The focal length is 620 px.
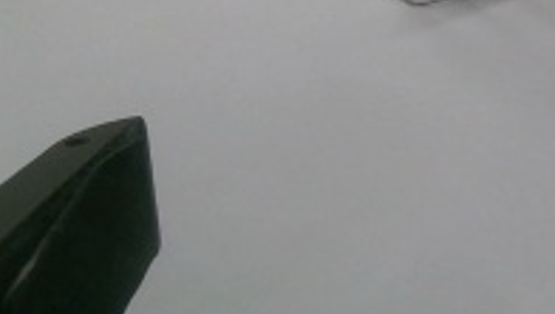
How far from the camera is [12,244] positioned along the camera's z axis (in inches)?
2.64

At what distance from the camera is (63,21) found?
0.368 meters

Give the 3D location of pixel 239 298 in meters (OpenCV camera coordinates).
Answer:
(-0.011, 0.045, 0.208)

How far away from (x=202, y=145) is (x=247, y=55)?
3.18 inches

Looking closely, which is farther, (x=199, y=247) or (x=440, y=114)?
(x=440, y=114)

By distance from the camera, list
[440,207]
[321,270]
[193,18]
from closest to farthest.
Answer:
[321,270] → [440,207] → [193,18]

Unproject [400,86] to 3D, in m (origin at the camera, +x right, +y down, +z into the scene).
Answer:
(0.063, -0.036, 0.306)

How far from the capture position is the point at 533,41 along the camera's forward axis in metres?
0.342

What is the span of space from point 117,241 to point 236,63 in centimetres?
25.0

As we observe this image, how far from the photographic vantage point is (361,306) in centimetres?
20.3

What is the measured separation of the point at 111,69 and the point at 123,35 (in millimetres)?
37

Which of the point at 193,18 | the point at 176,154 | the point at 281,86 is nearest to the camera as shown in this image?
the point at 176,154

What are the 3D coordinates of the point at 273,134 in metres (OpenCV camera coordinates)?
(-0.001, -0.010, 0.278)

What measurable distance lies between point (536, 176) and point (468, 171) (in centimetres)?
2.9

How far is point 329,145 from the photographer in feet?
0.888

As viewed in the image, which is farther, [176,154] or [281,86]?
[281,86]

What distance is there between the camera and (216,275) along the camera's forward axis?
216 mm

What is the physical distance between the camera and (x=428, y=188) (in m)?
0.246

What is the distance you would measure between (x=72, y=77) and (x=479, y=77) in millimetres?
206

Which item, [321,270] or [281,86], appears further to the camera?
[281,86]

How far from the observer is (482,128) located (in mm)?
276

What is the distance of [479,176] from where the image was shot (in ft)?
0.820

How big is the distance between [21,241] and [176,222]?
0.170m
